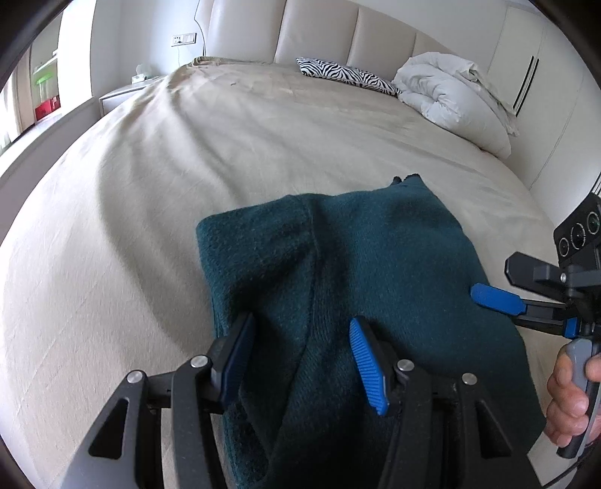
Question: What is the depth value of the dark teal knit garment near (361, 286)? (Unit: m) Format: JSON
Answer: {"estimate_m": 0.128}

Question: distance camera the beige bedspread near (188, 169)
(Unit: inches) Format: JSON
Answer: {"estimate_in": 7.3}

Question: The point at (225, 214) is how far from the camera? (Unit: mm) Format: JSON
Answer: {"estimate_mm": 142}

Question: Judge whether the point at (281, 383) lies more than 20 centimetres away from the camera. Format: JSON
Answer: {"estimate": false}

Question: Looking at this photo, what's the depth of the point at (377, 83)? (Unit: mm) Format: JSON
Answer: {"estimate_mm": 922}

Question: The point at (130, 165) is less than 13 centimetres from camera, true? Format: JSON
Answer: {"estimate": false}

